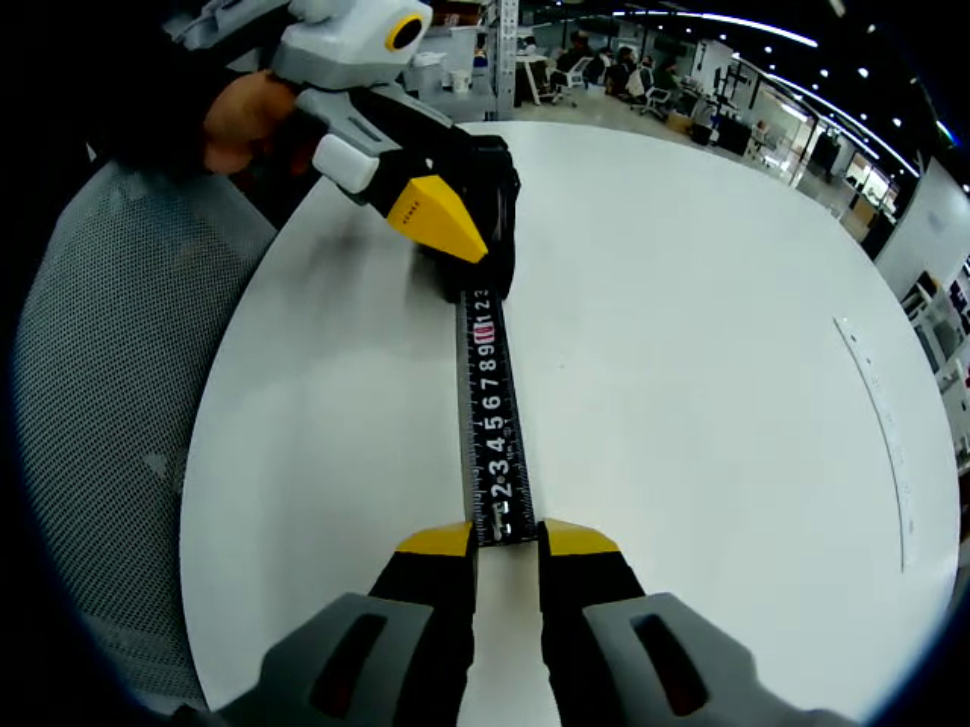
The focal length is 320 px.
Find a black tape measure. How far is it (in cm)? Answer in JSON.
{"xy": [493, 450], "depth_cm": 13.1}
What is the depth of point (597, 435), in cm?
14.7
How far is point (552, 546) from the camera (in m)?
0.087
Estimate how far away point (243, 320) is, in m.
0.191
